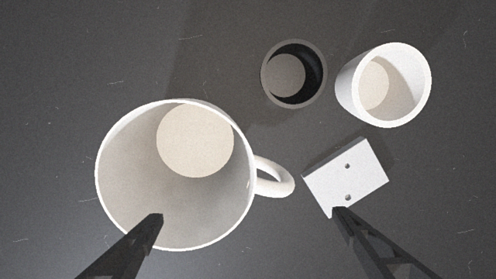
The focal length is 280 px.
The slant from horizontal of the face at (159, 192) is 86 degrees.
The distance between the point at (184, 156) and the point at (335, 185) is 5.6 inches.
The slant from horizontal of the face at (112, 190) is 89 degrees.
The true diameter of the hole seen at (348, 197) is 0.3 inches.
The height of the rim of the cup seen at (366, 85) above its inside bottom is 1.5 inches.
